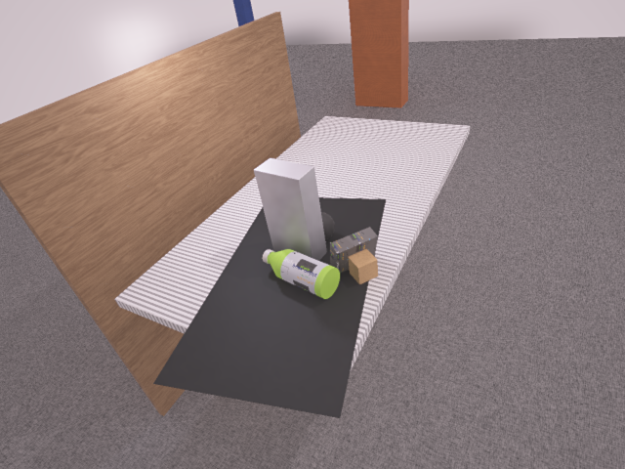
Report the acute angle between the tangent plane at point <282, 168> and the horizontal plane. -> 0 degrees
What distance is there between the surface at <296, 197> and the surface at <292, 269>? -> 145 millimetres
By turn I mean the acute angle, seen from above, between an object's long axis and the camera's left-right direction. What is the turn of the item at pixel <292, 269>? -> 38 degrees
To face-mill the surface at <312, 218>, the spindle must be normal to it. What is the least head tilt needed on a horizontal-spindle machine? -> 0 degrees
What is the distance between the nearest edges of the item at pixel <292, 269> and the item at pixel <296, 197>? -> 14 millimetres
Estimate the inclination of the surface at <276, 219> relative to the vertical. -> 0 degrees
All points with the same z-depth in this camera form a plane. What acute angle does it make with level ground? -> 53 degrees
